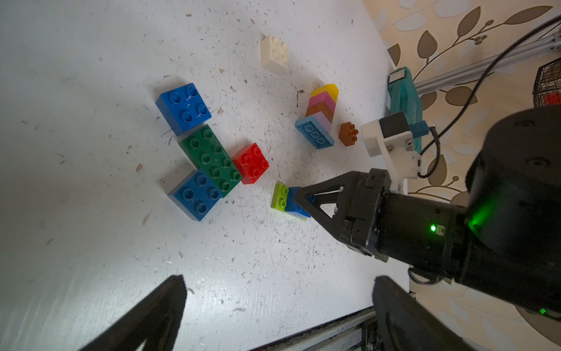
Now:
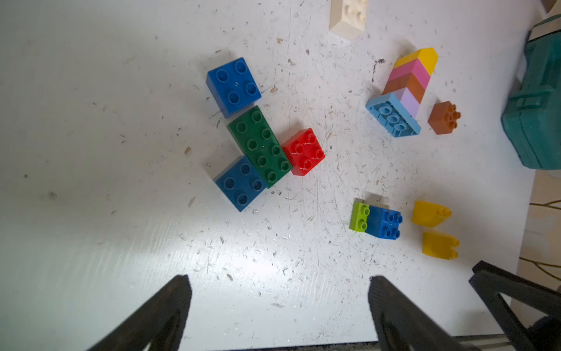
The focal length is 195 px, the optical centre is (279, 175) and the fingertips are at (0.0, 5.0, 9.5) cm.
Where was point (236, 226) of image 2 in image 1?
[194, 238]
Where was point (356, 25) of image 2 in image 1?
[281, 64]
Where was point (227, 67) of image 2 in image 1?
[179, 90]
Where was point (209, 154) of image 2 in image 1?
[162, 169]
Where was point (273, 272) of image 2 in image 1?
[233, 278]
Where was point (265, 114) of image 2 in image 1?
[214, 132]
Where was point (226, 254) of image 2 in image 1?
[185, 267]
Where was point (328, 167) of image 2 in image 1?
[271, 175]
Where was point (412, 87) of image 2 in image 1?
[325, 112]
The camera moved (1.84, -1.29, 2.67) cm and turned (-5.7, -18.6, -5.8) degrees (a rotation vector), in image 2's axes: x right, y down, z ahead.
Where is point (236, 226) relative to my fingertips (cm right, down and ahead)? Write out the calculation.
Same point in image 1: (194, 238)
Lens distortion: small
Corrected for the turn = (194, 238) rotated by (5.7, 18.6, 5.8) degrees = (259, 208)
Disparity in x = 259 - 236 = 23 px
Pixels from centre = 259 - 279 = -20 px
Depth = (focal length * move right - pixels from centre * move ahead) / disparity = (195 * 1.84 - (-20) * 2.67) / 23 = (358.8 - (-53.4)) / 23 = 412.2 / 23 = 17.9 cm
Right of the camera ~ -3.9 cm
Down from the camera ~ 4.4 cm
From the fingertips = (right, down, depth) - fingertips = (-3.9, 4.4, 17.9) - (0.0, 5.0, 9.5) = (-3.9, -0.6, 8.4) cm
Between the fingers? no
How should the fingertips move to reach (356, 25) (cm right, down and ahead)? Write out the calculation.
Same point in image 1: (281, 64)
Lens distortion: small
Corrected for the turn = (281, 64) rotated by (5.7, 18.6, 5.8) degrees = (364, 32)
Disparity in x = 364 - 356 = 8 px, too small to triangulate
Depth by eye ~ 19.9 cm
Right of the camera ~ 7.9 cm
Down from the camera ~ -14.3 cm
From the fingertips = (right, down, depth) - fingertips = (7.9, -14.3, 19.9) - (0.0, 5.0, 9.5) = (7.9, -19.3, 10.4) cm
Between the fingers? no
